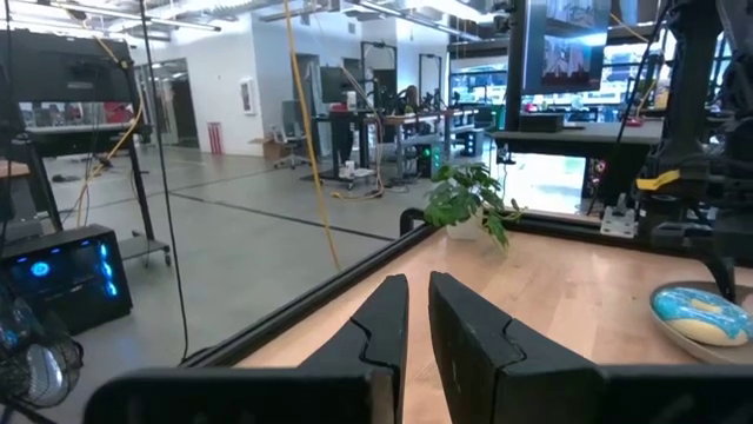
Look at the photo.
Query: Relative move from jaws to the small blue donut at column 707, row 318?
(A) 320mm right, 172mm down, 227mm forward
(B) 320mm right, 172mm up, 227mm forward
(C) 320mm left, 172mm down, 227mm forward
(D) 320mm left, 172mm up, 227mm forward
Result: A
